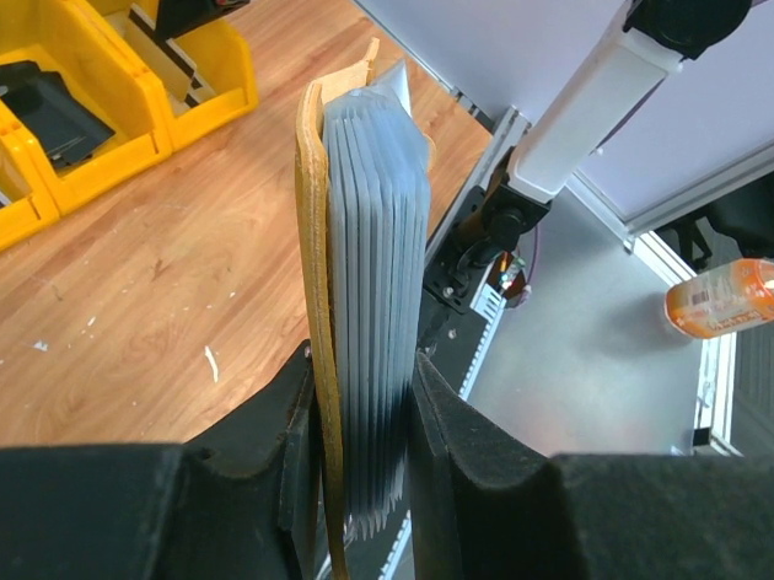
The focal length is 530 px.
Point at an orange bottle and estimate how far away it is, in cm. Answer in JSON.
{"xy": [732, 299], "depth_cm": 77.8}
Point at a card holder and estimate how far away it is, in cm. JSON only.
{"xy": [371, 237], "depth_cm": 8.9}
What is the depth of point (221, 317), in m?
0.500
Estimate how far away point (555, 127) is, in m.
0.490
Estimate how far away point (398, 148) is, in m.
0.093
